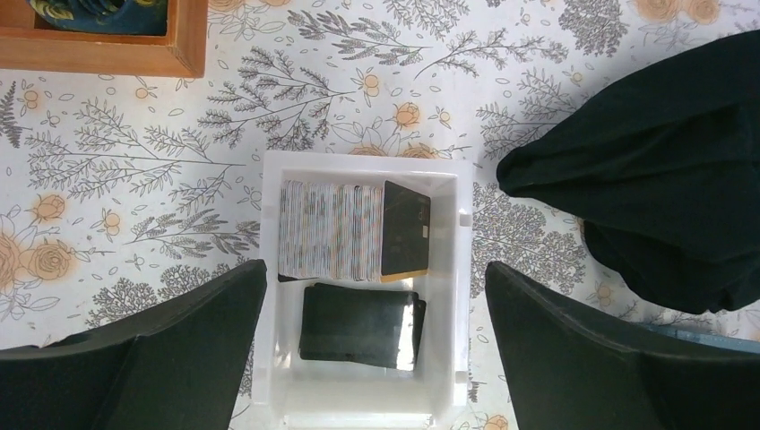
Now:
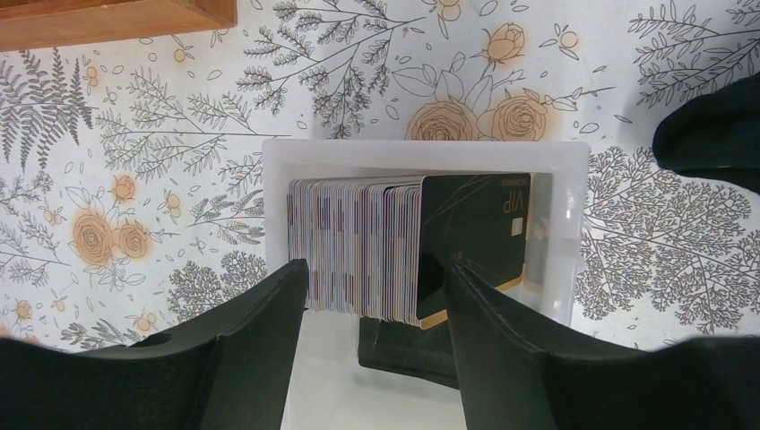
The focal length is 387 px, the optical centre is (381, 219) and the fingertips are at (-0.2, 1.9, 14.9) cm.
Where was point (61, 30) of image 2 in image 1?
[22, 54]
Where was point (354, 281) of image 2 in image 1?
[331, 251]
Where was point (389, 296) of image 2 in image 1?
[358, 261]
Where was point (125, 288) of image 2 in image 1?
[25, 315]
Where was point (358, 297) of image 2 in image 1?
[334, 263]
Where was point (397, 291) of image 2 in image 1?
[364, 257]
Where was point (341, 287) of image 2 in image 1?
[321, 256]
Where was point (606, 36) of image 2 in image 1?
[464, 117]
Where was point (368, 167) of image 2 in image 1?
[339, 174]
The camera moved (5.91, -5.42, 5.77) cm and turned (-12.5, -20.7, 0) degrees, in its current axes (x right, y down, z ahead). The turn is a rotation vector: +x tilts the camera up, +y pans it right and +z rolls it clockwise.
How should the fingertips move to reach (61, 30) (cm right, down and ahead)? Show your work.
Match in image 1: (22, 54)
Lens distortion: small
With the camera's turn undone = (22, 54) rotated by (12.5, 20.7, 0) degrees = (201, -5)
Parallax in x = 201 - 61 = 140 px
Pixels from centre = 201 - 381 = -180 px
Depth = (focal length * move right - pixels from centre * move ahead) / parallax = (387 * 5.91 - (-180) * 5.77) / 140 = (2287.17 - (-1038.6)) / 140 = 3325.77 / 140 = 23.8 cm
Right of the camera ≈ -20.0 cm
Down from the camera ≈ -11.7 cm
From the fingertips = (right, down, depth) - fingertips = (-20.0, -11.7, 23.8) - (-0.2, 1.9, 14.9) = (-19.8, -13.6, 8.9) cm
If I closed now, would that point be between the fingertips? no
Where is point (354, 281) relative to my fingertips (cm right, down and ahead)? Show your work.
Match in image 1: (331, 251)
Lens distortion: small
With the camera's turn undone = (331, 251) rotated by (12.5, 20.7, 0) degrees = (473, 165)
Parallax in x = 473 - 354 = 119 px
Pixels from centre = 473 - 381 = 92 px
Depth = (focal length * move right - pixels from centre * move ahead) / parallax = (387 * 5.91 - 92 * 5.77) / 119 = (2287.17 - 530.84) / 119 = 1756.33 / 119 = 14.8 cm
Right of the camera = (x - centre x) * depth / focal length = (354 - 381) * 14.8 / 387 = -1.0 cm
Down from the camera = (y - centre y) * depth / focal length = (281 - 219) * 14.8 / 387 = 2.4 cm
From the fingertips = (right, down, depth) - fingertips = (-1.0, 2.4, 14.8) - (-0.2, 1.9, 14.9) = (-0.8, 0.5, -0.1) cm
If I closed now, would that point be between the fingertips? yes
